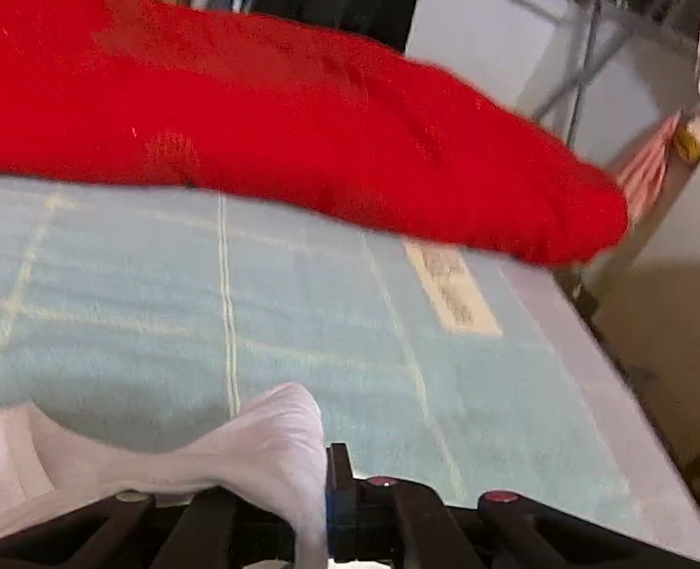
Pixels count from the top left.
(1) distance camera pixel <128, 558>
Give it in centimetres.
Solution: about 7.1 centimetres
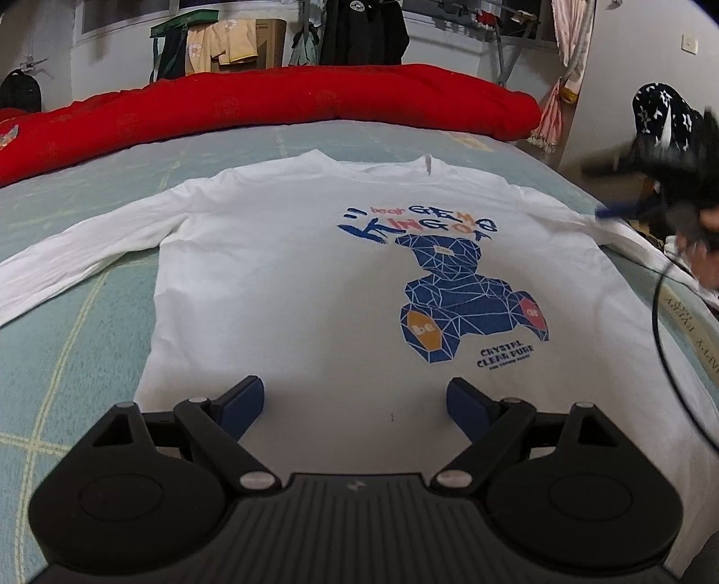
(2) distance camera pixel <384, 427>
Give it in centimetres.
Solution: about 14.0 centimetres
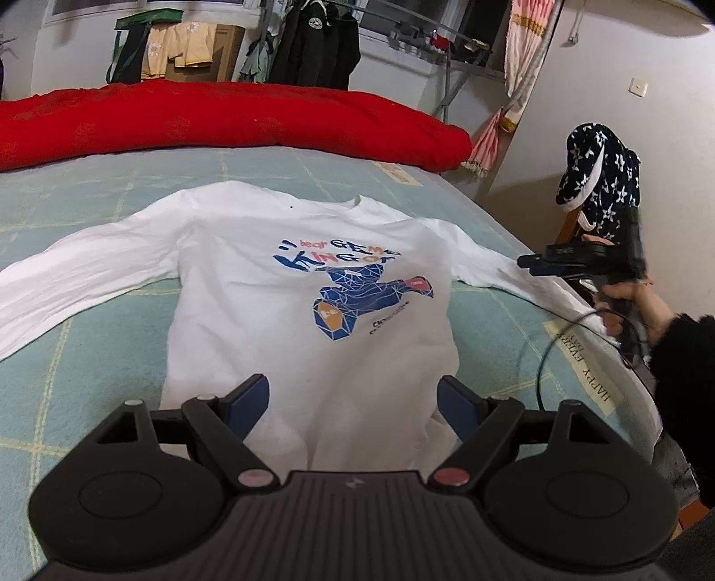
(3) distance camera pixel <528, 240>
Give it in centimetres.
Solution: about 159.6 centimetres
